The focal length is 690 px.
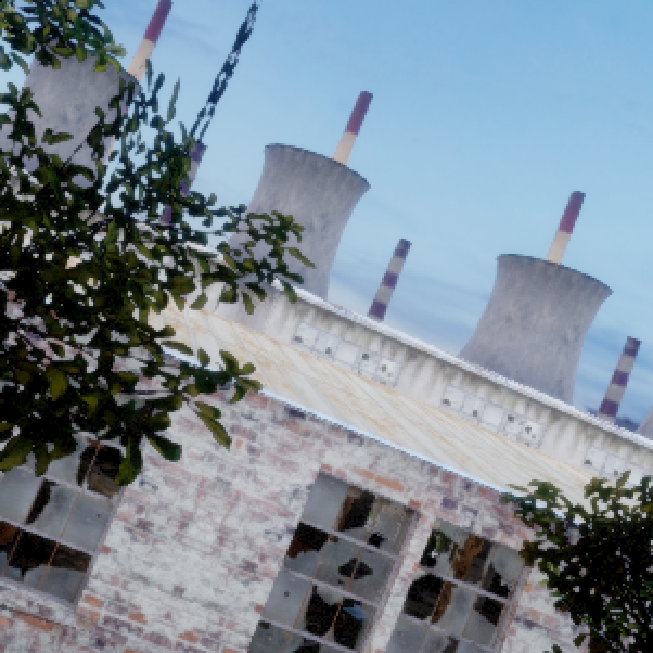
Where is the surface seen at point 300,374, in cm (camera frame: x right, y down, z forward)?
(-61, 84, 1335)

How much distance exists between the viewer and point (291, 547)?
20.7m

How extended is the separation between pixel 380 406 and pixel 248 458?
4163 mm

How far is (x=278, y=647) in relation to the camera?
1217cm

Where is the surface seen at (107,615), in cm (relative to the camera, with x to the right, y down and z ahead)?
(-321, 409, 1003)

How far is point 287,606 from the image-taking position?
17328 mm

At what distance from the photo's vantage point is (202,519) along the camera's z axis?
1033cm

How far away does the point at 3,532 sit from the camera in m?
11.2

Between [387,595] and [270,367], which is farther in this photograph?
[270,367]

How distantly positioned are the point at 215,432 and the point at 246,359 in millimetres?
9768

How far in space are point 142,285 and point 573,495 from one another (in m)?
12.5

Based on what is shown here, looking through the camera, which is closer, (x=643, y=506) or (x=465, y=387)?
(x=643, y=506)

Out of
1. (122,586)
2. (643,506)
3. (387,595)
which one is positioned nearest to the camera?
(643,506)

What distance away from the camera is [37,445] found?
285 cm

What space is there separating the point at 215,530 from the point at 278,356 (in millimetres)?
4522

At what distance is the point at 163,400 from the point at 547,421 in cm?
3713

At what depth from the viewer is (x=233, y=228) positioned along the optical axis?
4729 mm

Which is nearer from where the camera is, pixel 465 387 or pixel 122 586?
pixel 122 586

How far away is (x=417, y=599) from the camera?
909 inches

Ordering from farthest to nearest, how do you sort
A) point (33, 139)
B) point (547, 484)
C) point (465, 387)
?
point (465, 387) → point (547, 484) → point (33, 139)

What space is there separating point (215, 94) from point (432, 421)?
12008 mm

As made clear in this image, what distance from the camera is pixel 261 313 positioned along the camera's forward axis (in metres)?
35.1

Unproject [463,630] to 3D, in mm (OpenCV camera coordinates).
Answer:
(2443, 5835, 15147)
